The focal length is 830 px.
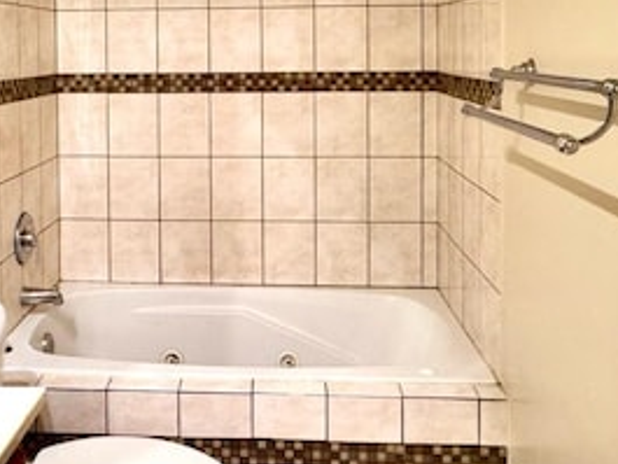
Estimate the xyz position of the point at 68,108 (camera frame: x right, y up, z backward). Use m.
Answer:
(-0.94, 0.48, -3.12)

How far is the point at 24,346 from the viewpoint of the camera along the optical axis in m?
2.51

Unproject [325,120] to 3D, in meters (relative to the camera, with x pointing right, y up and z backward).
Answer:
(0.06, 0.43, -3.13)

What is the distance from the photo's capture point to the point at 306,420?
7.68 feet

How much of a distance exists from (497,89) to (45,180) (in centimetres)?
167

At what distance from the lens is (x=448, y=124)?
9.48 feet

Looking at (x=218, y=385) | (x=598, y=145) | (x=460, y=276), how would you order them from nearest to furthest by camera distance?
(x=598, y=145)
(x=218, y=385)
(x=460, y=276)

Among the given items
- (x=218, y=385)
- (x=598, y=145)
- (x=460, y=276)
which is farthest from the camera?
(x=460, y=276)

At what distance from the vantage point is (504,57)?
215cm

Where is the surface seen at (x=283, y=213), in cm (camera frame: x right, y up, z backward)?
(-11, 8, -321)

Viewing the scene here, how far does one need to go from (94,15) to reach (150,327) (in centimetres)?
121

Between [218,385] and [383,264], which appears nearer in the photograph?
[218,385]

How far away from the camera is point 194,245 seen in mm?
3229

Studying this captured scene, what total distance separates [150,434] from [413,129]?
149 centimetres

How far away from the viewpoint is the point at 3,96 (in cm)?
248

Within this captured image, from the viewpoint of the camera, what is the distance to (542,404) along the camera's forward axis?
78.9 inches

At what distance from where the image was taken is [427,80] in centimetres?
309

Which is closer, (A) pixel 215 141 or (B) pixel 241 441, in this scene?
(B) pixel 241 441

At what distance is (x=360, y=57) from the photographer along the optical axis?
10.1ft

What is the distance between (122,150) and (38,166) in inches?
14.7

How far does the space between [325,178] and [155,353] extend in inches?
36.2

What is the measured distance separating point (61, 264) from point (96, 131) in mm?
549
